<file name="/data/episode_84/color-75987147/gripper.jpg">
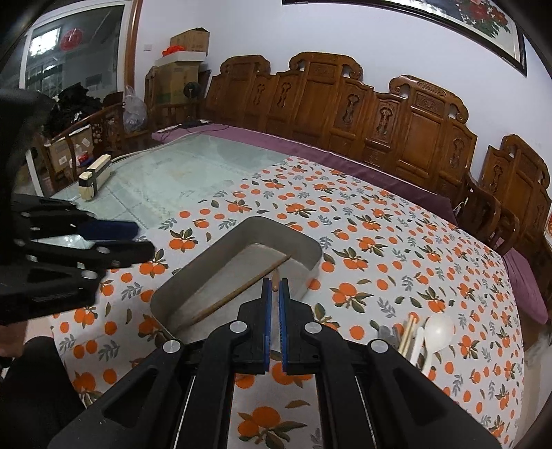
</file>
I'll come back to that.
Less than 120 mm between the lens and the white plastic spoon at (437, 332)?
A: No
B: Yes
A
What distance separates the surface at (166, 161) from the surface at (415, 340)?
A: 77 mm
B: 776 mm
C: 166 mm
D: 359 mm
B
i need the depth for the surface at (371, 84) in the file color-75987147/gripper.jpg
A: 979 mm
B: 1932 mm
A
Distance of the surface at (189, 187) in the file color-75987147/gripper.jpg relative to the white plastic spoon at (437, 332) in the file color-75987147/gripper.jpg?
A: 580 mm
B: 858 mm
A
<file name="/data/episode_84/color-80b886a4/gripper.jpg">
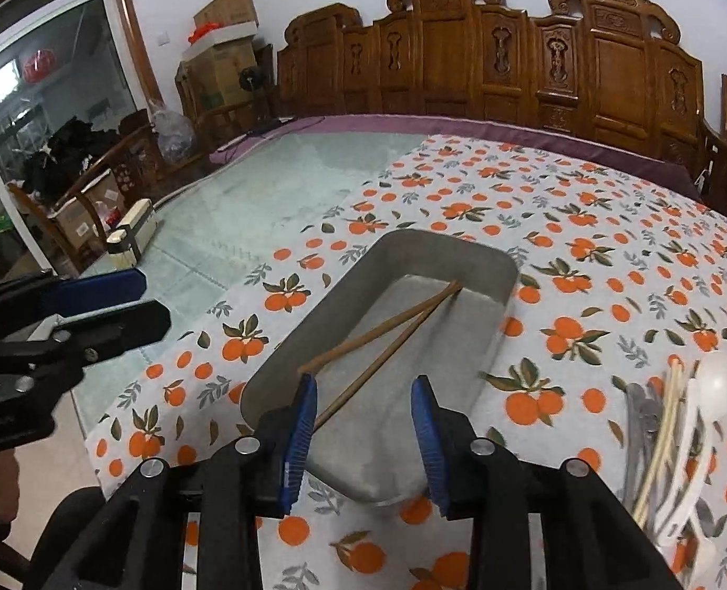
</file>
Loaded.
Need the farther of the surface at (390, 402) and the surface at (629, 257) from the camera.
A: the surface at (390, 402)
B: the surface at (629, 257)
B
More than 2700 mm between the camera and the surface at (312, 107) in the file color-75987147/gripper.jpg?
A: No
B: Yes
A
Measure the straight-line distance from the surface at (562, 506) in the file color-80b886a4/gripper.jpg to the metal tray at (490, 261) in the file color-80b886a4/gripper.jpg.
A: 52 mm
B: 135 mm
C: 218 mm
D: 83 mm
C
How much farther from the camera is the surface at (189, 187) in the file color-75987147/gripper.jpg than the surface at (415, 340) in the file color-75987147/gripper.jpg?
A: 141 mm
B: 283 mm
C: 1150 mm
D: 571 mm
B
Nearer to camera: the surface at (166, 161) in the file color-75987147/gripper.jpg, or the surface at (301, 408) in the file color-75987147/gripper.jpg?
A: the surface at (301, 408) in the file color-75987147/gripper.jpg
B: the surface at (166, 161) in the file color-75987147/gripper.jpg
A
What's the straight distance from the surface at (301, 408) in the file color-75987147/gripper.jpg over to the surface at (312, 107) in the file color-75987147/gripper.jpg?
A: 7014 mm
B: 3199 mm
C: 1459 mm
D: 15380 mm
C
